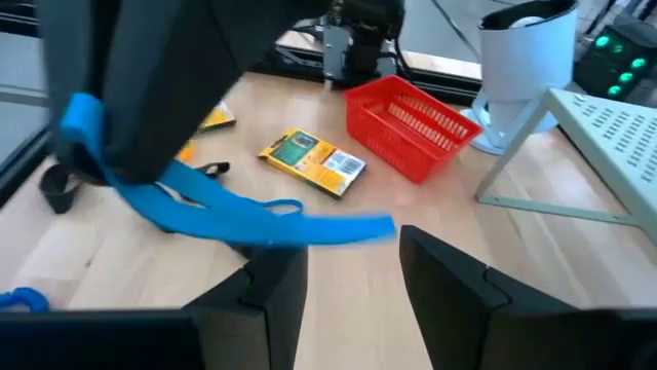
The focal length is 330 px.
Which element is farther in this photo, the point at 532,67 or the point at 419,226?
the point at 532,67

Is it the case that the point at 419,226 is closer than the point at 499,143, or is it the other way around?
the point at 419,226

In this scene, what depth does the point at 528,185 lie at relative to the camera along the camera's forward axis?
0.45 meters

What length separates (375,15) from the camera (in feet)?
1.52

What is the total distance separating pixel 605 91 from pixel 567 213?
10.161 feet

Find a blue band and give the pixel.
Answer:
(222, 218)

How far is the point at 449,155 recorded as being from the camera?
37.4 centimetres

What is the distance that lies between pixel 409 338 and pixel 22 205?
357mm

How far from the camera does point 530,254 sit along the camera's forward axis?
0.36 m

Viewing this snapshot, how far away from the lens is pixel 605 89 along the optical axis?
2.69 m

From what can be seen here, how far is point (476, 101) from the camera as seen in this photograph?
53.4cm

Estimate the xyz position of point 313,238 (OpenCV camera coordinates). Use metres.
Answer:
(-0.003, 0.013, 0.081)

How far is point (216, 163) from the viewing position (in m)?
0.35

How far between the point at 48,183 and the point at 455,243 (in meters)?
0.40

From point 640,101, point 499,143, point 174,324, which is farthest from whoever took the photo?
point 640,101

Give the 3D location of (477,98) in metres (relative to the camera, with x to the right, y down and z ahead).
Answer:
(0.243, -0.138, 0.533)

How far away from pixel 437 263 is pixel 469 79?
617 millimetres

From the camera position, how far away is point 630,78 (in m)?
2.56
